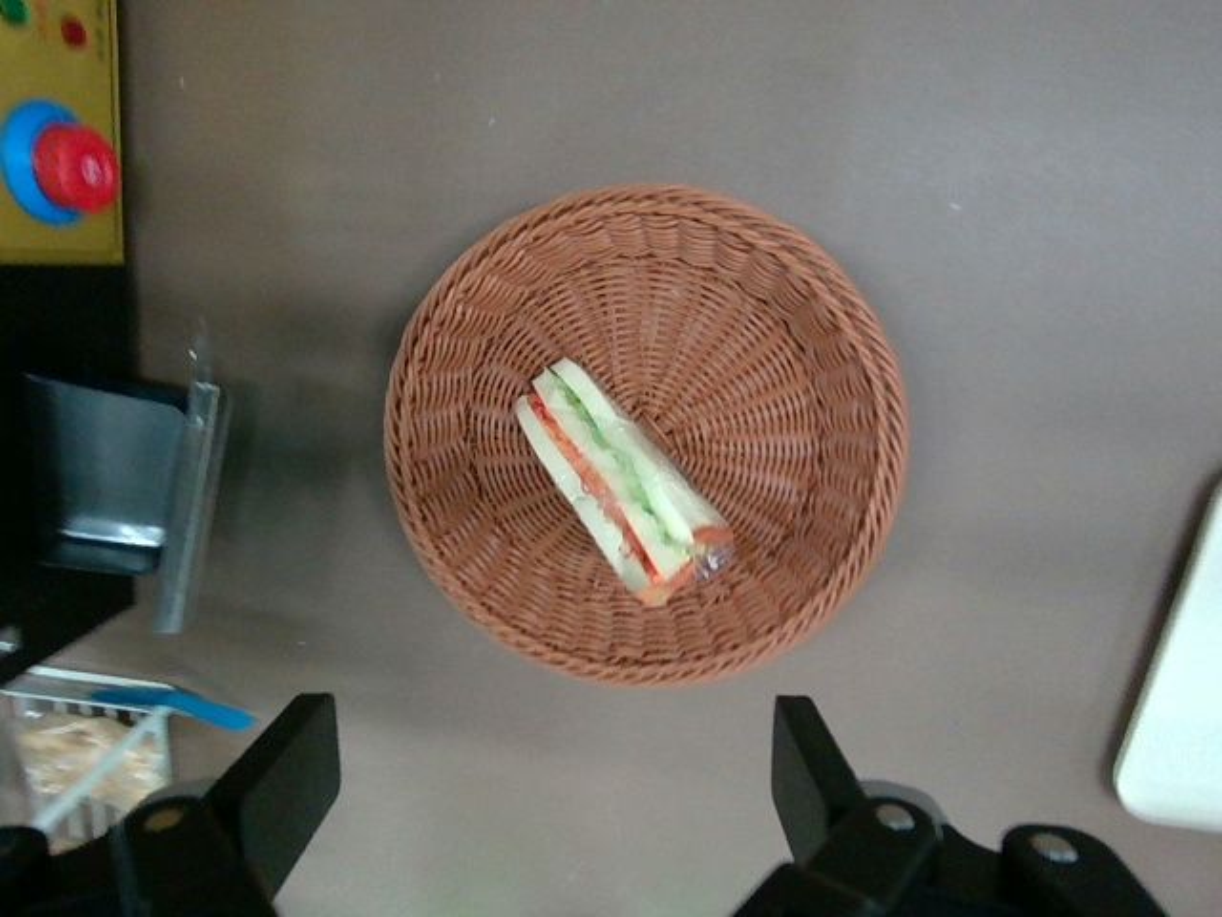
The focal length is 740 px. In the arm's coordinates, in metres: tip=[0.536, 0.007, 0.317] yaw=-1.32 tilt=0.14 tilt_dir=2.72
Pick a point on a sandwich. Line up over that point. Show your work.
Sandwich: at (621, 484)
Going straight down, the gripper lands at: (630, 442)
Error right in the picture ~ -0.003 m
Error up in the picture ~ -0.018 m
Picture right, in the arm's axes = (cos(yaw), sin(yaw)) = (cos(-1.32), sin(-1.32)) = (0.248, -0.969)
Picture up, in the arm's axes = (-sin(yaw), cos(yaw)) = (0.969, 0.248)
Move = error right * picture right + error up * picture up = -0.003 * (0.248, -0.969) + (-0.018) * (0.969, 0.248) = (-0.018, -0.002) m
Target = tip + move = (0.536, 0.007) + (-0.018, -0.002) = (0.518, 0.005) m
Distance to move = sqrt((-0.018)**2 + (-0.002)**2) = 0.018 m
Lined up to begin with (within 0.02 m)? 0.018 < 0.02, so yes
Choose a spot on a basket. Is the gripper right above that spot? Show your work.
Basket: at (461, 287)
Going straight down, the gripper lands at: (630, 442)
Error right in the picture ~ -0.092 m
Error up in the picture ~ 0.080 m
Picture right, in the arm's axes = (cos(yaw), sin(yaw)) = (cos(-1.32), sin(-1.32)) = (0.248, -0.969)
Picture up, in the arm's axes = (-sin(yaw), cos(yaw)) = (0.969, 0.248)
Move = error right * picture right + error up * picture up = -0.092 * (0.248, -0.969) + 0.080 * (0.969, 0.248) = (0.055, 0.109) m
Target = tip + move = (0.536, 0.007) + (0.055, 0.109) = (0.591, 0.116) m
Distance to move = sqrt(0.055**2 + 0.109**2) = 0.122 m
Lined up (within 0.02 m)? 0.122 >= 0.02, so no
